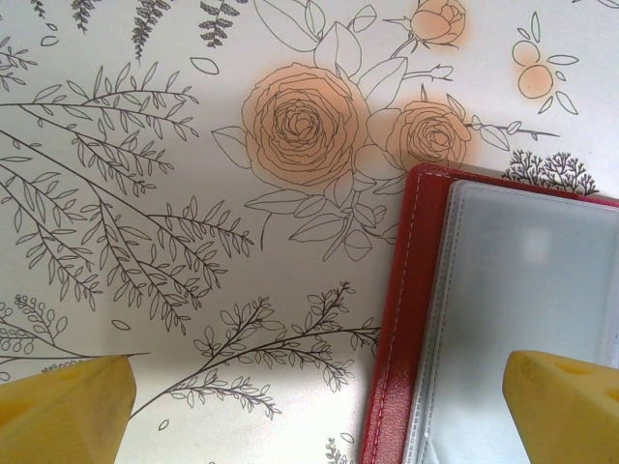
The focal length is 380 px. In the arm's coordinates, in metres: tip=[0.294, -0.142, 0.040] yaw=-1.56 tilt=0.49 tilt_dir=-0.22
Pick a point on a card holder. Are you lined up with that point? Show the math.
Card holder: at (503, 291)
Spot straight below the gripper: (309, 342)
Error right in the picture ≈ 0.063 m
Error up in the picture ≈ 0.014 m
Picture right, in the arm's axes = (cos(yaw), sin(yaw)) = (cos(-1.56), sin(-1.56)) = (0.011, -1.000)
Picture up, in the arm's axes = (-sin(yaw), cos(yaw)) = (1.000, 0.011)
Move = error right · picture right + error up · picture up = 0.063 · (0.011, -1.000) + 0.014 · (1.000, 0.011) = (0.015, -0.063) m
New position = tip + move = (0.294, -0.142) + (0.015, -0.063) = (0.309, -0.205) m
Length of the move = √(0.015² + (-0.063)²) = 0.065 m
Lined up (within 0.02 m)? 0.065 ≥ 0.02, so no
